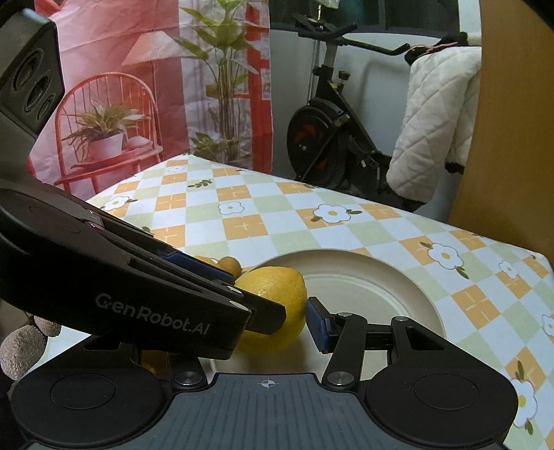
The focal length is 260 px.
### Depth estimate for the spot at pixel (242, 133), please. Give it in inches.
Close to 41.4 in.

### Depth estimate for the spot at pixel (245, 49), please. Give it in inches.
Close to 33.0 in.

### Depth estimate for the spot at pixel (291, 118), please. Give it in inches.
Close to 52.3 in.

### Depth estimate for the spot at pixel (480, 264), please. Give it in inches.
Close to 10.6 in.

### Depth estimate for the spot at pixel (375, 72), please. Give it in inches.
Close to 40.7 in.

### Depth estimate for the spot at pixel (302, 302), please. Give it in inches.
Close to 5.7 in.

